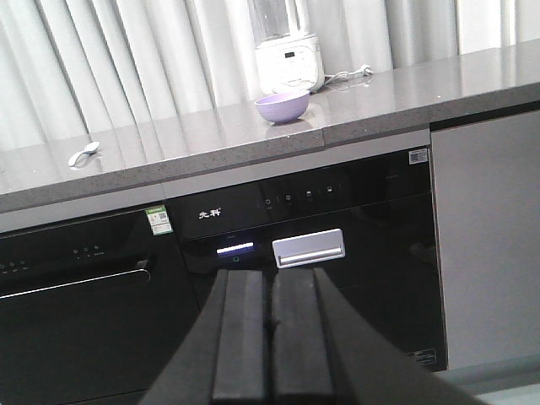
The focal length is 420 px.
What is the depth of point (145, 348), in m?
1.057
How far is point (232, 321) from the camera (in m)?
0.087
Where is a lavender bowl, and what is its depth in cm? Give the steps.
Pixel: (283, 107)
Edge pixels: (259, 112), (308, 103)
Size in the image = √((308 - 259)² + (112 - 103)²) = 50 px
True size ≈ 11.6 cm
Distance from the camera = focal length · true size / size in the image = 420 · 11.6 / 50 = 97.4 cm
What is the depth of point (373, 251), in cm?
99.0
